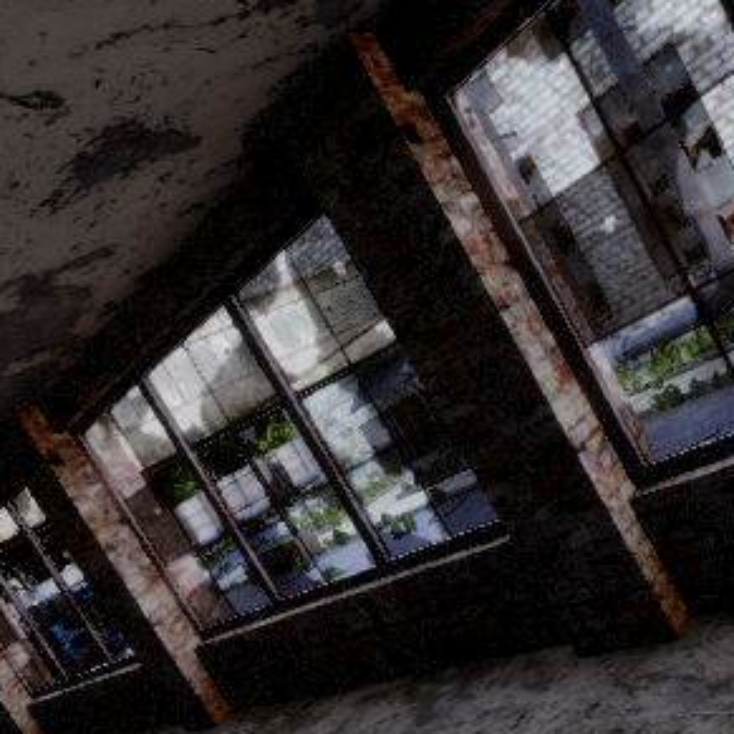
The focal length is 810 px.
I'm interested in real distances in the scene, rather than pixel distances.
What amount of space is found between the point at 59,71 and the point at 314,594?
3966 mm

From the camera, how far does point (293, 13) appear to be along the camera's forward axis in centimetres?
348

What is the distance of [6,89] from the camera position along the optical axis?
283 cm

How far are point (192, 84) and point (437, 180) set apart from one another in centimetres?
114

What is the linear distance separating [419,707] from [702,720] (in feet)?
6.80

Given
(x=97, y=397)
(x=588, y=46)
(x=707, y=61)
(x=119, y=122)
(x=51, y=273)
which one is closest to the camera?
(x=119, y=122)

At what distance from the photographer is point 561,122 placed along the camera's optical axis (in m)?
23.8

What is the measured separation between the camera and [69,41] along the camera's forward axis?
2.80 m

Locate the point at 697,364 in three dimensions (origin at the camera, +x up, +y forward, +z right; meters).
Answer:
(-0.09, 18.38, 7.43)

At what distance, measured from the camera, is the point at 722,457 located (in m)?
3.72

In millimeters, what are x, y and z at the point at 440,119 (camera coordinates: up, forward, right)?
(1117, 4117, 349)

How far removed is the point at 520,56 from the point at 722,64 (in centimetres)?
537

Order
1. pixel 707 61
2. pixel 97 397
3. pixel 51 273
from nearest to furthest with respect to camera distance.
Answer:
pixel 51 273, pixel 97 397, pixel 707 61

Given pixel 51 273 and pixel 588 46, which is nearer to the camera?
pixel 51 273

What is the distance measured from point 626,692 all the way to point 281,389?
2.86m

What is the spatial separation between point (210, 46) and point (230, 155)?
3.61 feet

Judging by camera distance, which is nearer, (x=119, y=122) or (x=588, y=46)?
(x=119, y=122)

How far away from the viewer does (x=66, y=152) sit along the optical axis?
3421 millimetres

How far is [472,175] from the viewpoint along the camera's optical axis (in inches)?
161

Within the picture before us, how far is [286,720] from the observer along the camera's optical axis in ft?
19.2

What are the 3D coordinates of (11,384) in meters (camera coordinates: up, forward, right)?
(-0.18, 5.99, -2.59)

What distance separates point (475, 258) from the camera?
3.89 meters

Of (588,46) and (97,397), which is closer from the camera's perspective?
(97,397)
